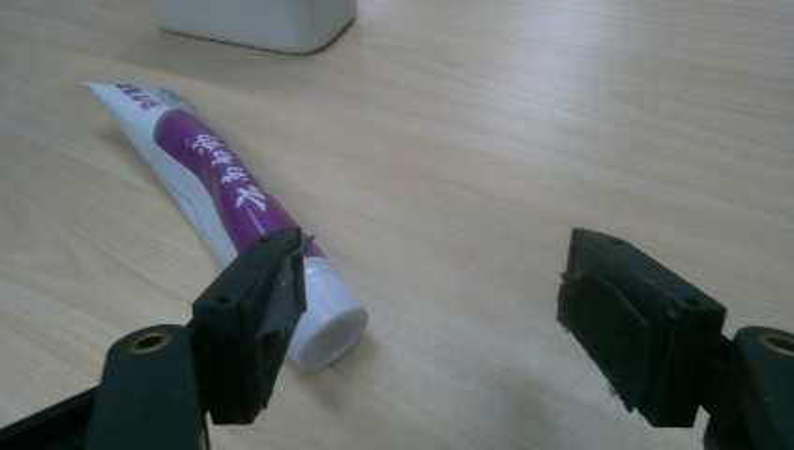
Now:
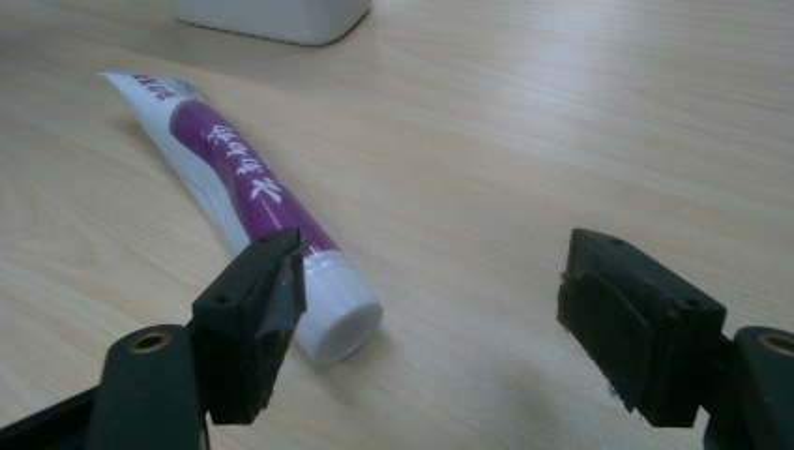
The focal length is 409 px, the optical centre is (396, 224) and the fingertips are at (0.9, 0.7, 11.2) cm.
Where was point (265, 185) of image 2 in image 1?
[249, 193]
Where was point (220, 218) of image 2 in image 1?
[205, 226]
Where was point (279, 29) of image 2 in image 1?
[265, 37]
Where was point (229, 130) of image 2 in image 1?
[214, 139]
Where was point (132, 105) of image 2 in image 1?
[116, 115]
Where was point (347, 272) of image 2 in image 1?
[332, 278]
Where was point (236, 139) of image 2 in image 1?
[221, 148]
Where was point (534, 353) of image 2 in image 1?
[518, 355]
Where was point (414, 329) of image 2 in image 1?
[400, 333]
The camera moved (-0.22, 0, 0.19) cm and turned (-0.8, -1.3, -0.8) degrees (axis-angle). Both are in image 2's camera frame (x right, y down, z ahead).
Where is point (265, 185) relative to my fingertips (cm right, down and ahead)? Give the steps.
Match in image 1: (249, 193)
Lens distortion: small
With the camera's turn undone = (249, 193) rotated by (0.8, 1.3, 0.8) degrees = (260, 186)
Parallax in x = 260 - 265 = -5 px, too small to triangulate
Estimated depth ≈ 14.0 cm
Right of the camera = (x - centre x) · depth / focal length = (265 - 396) · 14.0 / 409 = -4.5 cm
Down from the camera = (y - centre y) · depth / focal length = (185 - 224) · 14.0 / 409 = -1.3 cm
Offset = (right, down, depth) - fingertips = (-4.5, -1.3, 14.0) - (0.9, 0.7, 11.2) = (-5.4, -2.0, 2.8) cm
Is that point where the fingertips would close? no
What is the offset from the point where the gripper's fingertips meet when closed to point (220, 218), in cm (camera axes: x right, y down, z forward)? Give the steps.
Match in image 1: (205, 226)
Lens distortion: small
With the camera's turn undone = (205, 226) rotated by (0.8, 1.3, 0.8) degrees = (216, 218)
Parallax in x = 216 - 220 = -4 px, too small to triangulate
Estimated depth ≈ 15.8 cm
Right of the camera = (x - centre x) · depth / focal length = (220 - 396) · 15.8 / 409 = -6.8 cm
Down from the camera = (y - centre y) · depth / focal length = (218 - 224) · 15.8 / 409 = -0.2 cm
Offset = (right, down, depth) - fingertips = (-6.8, -0.2, 15.8) - (0.9, 0.7, 11.2) = (-7.7, -0.9, 4.6) cm
Is that point where the fingertips would close? no
